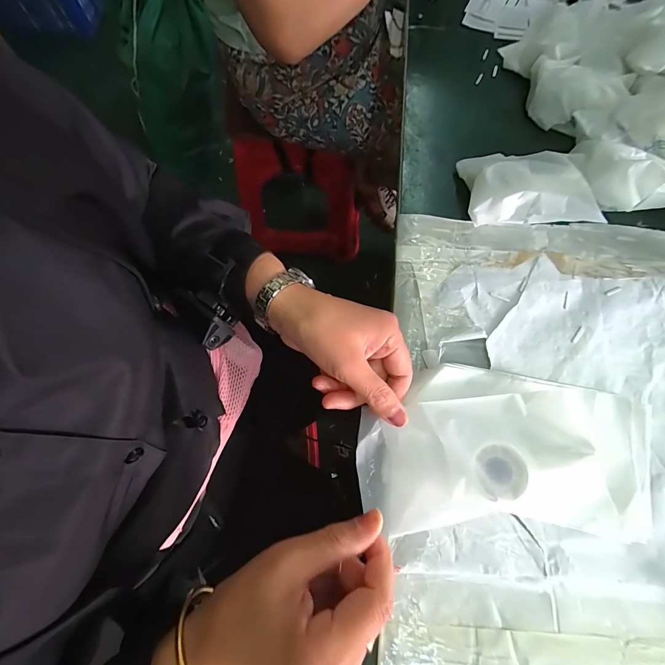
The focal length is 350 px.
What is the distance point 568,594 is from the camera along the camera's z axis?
276 mm

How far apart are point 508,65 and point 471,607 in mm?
605

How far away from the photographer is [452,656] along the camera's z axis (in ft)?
0.874

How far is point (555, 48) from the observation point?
0.407 meters

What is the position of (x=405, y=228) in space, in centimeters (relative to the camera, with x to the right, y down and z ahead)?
(8.0, -11.3, 38.0)

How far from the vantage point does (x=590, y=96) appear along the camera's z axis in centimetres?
40.2

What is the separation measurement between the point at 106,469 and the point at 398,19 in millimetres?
659

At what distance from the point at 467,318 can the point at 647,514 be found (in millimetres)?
216

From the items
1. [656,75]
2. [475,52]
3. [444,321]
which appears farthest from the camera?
[475,52]

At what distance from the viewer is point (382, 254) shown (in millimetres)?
1194

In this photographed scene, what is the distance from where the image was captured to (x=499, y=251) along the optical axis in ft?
1.204

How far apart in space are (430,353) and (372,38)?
63.1 cm

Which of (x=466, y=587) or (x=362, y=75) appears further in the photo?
(x=362, y=75)

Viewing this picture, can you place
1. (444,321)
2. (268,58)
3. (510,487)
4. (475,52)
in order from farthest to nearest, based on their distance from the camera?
(268,58) → (475,52) → (444,321) → (510,487)

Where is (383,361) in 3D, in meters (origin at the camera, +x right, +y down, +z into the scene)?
(0.043, 0.024, 0.292)

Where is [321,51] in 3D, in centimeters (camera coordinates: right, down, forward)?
(-1.8, -48.4, 59.8)

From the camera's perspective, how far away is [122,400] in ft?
0.658

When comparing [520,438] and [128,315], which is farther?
[520,438]

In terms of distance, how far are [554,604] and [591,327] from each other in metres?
0.242

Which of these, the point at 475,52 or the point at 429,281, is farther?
the point at 475,52

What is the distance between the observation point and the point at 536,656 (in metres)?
0.264

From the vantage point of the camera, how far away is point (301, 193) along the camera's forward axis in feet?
4.225

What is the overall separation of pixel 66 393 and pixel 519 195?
402 millimetres
